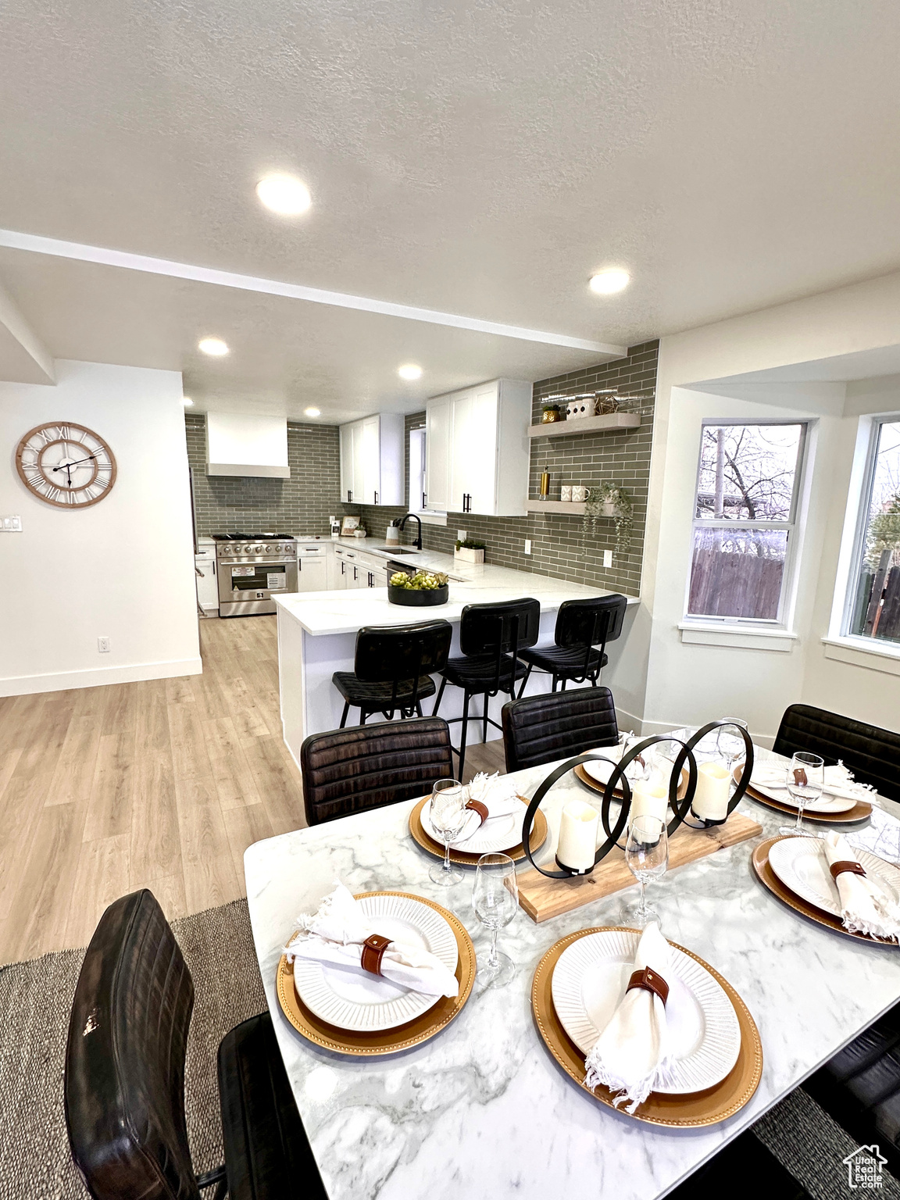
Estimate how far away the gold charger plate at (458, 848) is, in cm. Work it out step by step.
Endpoints: (408, 828), (544, 842)
Real size ≈ 32.0 cm
Apparent size = √((544 - 408)² + (842 - 828)²) = 137 px
Focal length ≈ 560 px
Distance from the camera = focal length · real size / apparent size = 560 · 32.0 / 137 = 130.8 cm
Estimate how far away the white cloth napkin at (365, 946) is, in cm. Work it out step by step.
Endpoints: (285, 947), (458, 990)
Real size ≈ 30.0 cm
Apparent size = √((458 - 285)² + (990 - 947)²) = 178 px
Distance from the camera = focal length · real size / apparent size = 560 · 30.0 / 178 = 94.4 cm
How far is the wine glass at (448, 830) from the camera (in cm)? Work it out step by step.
Endpoints: (448, 778), (446, 886)
Real size ≈ 22.9 cm
Apparent size = √((448 - 446)² + (886 - 778)²) = 108 px
Distance from the camera = focal length · real size / apparent size = 560 · 22.9 / 108 = 118.7 cm
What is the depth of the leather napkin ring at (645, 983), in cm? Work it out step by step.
Endpoints: (630, 977), (668, 991)
Real size ≈ 6.3 cm
Apparent size = √((668 - 630)² + (991 - 977)²) = 40 px
Distance from the camera = focal length · real size / apparent size = 560 · 6.3 / 40 = 88.2 cm
